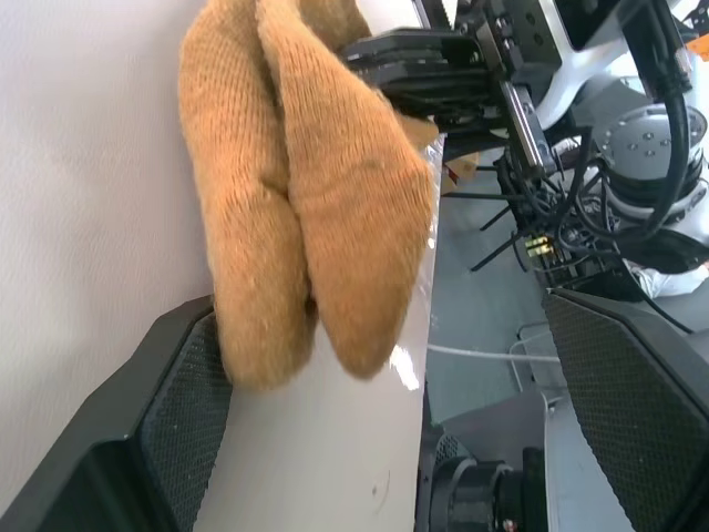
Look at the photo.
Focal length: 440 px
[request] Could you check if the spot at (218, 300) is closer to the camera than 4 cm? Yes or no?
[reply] no
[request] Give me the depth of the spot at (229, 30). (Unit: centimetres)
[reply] 9.1 cm
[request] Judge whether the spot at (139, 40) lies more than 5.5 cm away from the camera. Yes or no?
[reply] yes
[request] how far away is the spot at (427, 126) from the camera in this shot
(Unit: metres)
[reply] 0.179 m
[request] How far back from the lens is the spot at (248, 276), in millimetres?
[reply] 77 mm
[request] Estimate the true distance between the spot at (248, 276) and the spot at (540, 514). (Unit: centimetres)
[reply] 25.3 cm
